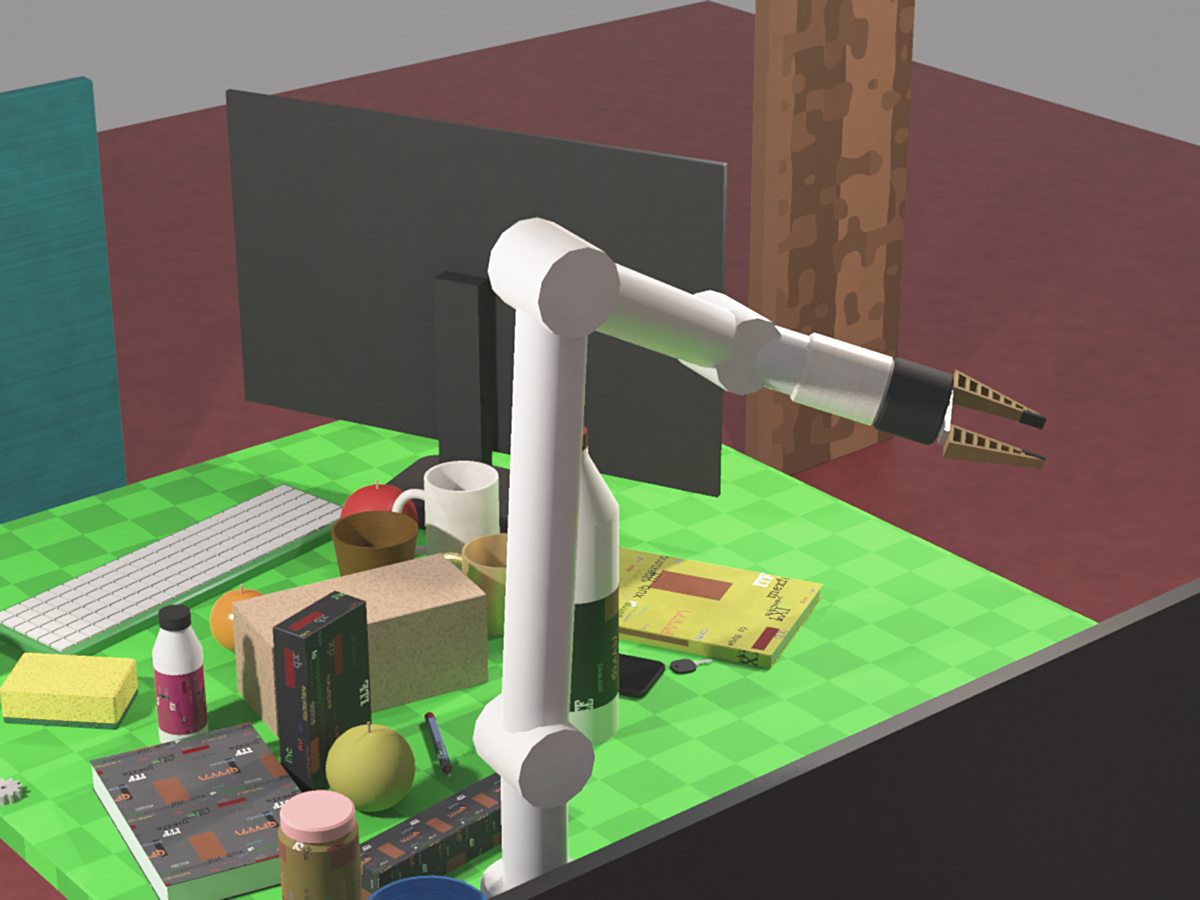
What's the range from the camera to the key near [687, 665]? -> 2.60 m.
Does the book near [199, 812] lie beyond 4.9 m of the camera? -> No.
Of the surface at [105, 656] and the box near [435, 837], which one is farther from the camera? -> The surface at [105, 656].
